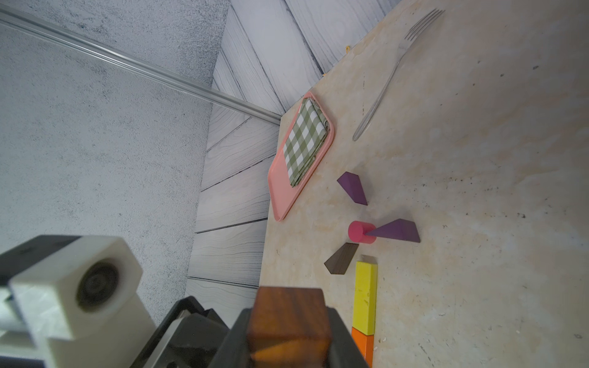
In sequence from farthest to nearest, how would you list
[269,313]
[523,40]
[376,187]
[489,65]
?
[376,187], [489,65], [523,40], [269,313]

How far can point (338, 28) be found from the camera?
0.430 metres

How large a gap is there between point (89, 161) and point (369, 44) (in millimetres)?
720

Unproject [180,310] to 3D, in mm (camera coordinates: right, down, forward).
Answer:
(-75, 73, 141)

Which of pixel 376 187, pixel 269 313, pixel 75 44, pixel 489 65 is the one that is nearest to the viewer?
pixel 269 313

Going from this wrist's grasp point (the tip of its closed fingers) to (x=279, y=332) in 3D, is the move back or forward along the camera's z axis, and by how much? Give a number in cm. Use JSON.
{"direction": "back", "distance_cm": 2.7}

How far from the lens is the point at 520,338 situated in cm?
16.8

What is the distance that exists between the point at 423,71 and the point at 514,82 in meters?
0.109

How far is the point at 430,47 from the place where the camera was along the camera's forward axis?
0.281 metres

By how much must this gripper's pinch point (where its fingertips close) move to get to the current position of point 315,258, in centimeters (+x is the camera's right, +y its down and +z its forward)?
(5.2, 7.4, 34.6)

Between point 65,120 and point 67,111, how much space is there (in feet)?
0.078

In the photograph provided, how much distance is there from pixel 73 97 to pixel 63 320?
721 mm

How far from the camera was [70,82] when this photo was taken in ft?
1.750

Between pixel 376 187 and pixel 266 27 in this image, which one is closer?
pixel 376 187

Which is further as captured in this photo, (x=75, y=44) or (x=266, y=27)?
(x=75, y=44)

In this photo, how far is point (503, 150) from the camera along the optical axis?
0.197 metres

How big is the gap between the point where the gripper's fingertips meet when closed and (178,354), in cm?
6.9

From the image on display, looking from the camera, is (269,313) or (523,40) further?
(523,40)

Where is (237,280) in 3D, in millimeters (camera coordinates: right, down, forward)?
(-178, 269, 697)

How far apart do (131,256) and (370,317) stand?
292 mm

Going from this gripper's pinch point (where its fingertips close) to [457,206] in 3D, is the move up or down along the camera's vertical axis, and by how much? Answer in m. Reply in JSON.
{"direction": "up", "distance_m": 0.040}

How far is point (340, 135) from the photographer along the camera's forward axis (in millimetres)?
425

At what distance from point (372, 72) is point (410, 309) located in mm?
357

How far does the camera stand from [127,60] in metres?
0.562

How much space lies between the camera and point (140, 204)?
0.594 m

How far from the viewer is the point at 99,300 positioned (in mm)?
88

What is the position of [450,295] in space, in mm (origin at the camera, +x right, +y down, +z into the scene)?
(168, 97, 216)
